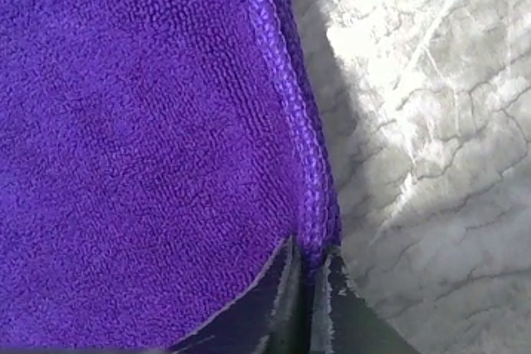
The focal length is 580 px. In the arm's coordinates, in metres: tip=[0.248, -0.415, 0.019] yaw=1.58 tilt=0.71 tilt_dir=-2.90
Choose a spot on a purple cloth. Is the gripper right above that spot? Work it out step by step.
Purple cloth: at (94, 138)
Where the gripper would land: (320, 249)
Gap right in the picture: about -0.057 m
Gap up in the picture: about 0.031 m
Picture right, in the arm's axes = (cos(yaw), sin(yaw)) = (cos(1.58), sin(1.58)) = (-0.009, 1.000)
Picture up, in the arm's axes = (-sin(yaw), cos(yaw)) = (-1.000, -0.009)
Move = gap right * picture right + gap up * picture up = -0.057 * (-0.009, 1.000) + 0.031 * (-1.000, -0.009) = (-0.030, -0.057) m
Target = tip + move = (0.248, -0.415) + (-0.030, -0.057) = (0.218, -0.472) m
Distance to move = sqrt((-0.030)^2 + (-0.057)^2) = 0.064 m
Lined up (within 0.02 m)? 0.064 >= 0.02, so no
